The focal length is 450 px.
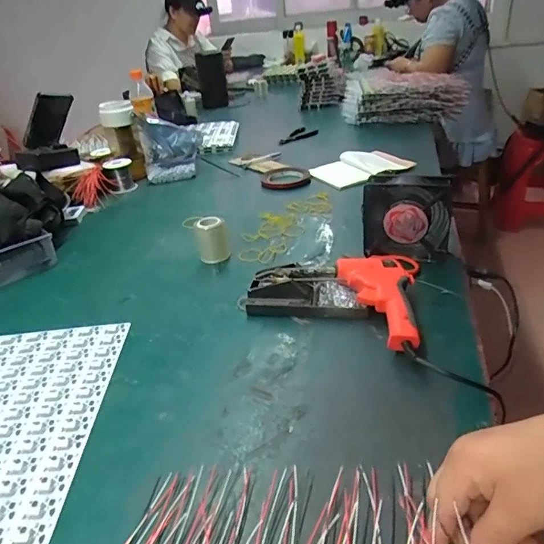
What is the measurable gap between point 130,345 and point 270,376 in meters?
0.19

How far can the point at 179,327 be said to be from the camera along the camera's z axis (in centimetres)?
58.6

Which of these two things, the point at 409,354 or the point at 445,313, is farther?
the point at 445,313

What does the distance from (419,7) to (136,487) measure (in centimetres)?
244.5

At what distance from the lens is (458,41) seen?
74.34 inches

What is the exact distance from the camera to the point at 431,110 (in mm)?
1347

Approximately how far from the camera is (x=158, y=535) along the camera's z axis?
1.158 ft

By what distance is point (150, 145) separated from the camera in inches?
44.59

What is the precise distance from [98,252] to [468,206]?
6.317ft

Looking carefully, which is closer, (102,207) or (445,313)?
(445,313)

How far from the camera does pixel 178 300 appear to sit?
64.1cm

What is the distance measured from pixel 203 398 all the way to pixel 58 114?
0.85 m

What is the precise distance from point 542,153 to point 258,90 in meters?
1.38

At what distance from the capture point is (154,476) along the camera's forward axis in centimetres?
39.9

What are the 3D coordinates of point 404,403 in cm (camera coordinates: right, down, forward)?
(13.3, 13.2, 44.9)

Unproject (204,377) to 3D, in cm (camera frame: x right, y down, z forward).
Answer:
(-7.6, 11.8, 50.0)

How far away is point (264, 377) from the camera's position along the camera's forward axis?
19.43 inches

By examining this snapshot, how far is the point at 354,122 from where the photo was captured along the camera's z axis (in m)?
1.44

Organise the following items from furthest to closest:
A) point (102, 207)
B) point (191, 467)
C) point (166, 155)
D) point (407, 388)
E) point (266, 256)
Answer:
1. point (166, 155)
2. point (102, 207)
3. point (266, 256)
4. point (407, 388)
5. point (191, 467)

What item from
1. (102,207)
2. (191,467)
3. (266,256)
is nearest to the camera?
(191,467)

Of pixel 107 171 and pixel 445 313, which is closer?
pixel 445 313

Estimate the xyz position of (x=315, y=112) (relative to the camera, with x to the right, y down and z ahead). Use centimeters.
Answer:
(16.9, -62.0, 173.2)

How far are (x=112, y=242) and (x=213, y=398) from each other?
0.47 metres
